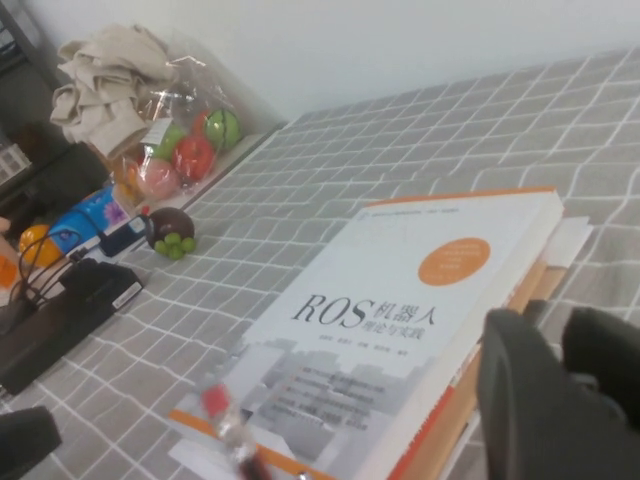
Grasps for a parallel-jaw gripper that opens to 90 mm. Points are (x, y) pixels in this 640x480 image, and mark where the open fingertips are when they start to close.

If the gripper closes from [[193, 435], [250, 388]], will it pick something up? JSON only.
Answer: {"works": true}

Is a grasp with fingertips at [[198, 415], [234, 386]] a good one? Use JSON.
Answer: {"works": true}

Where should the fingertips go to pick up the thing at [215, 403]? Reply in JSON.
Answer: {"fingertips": [[198, 431], [245, 394]]}

